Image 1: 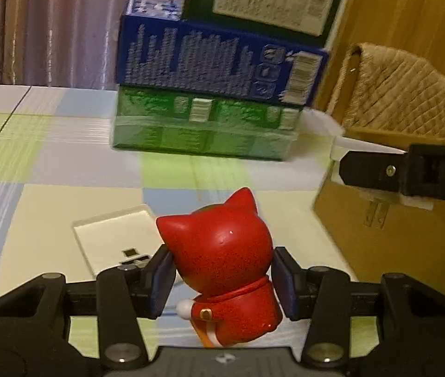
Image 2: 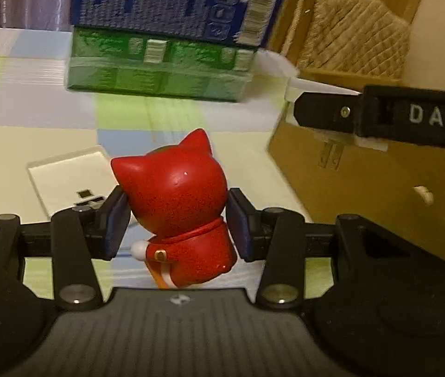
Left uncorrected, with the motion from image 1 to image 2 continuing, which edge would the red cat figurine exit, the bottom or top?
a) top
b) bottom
a) top
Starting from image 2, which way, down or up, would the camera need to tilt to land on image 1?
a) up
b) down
a) up
